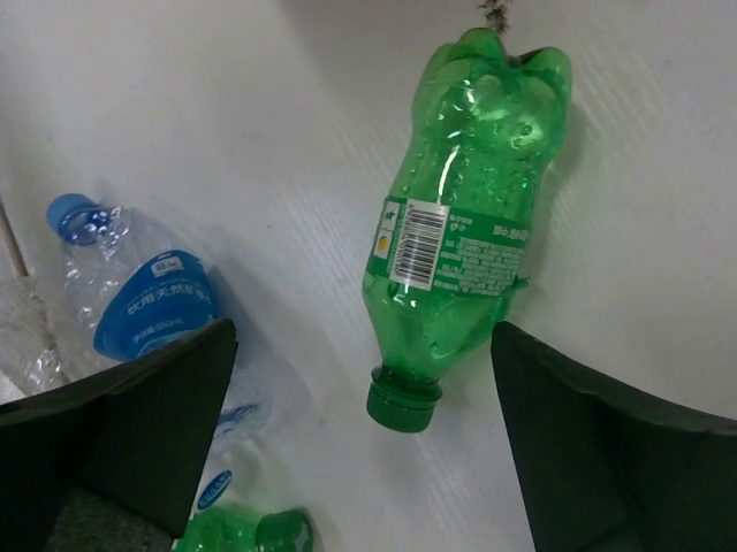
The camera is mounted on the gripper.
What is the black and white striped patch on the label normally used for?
It is a barcode, scanned to identify a product at a checkout.

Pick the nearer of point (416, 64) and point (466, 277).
Point (466, 277)

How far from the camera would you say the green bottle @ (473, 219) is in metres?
0.160 m

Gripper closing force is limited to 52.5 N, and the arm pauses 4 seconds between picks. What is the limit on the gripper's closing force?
52.5 N

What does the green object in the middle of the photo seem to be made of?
It seems to be made of thin, see-through plastic.

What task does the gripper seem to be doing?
Picking up empty bottles

